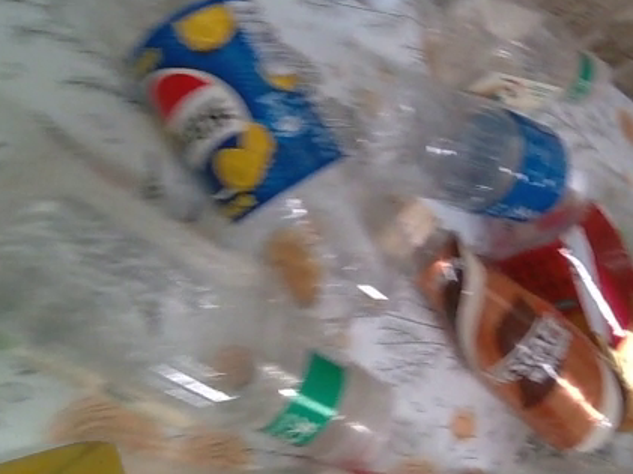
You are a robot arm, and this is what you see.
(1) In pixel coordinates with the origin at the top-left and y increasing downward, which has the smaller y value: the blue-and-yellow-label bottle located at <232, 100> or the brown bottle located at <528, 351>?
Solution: the blue-and-yellow-label bottle
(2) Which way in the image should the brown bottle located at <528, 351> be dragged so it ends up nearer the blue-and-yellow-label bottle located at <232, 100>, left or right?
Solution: left
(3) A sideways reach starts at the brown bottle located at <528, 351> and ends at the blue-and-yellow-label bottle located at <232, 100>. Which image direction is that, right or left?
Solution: left
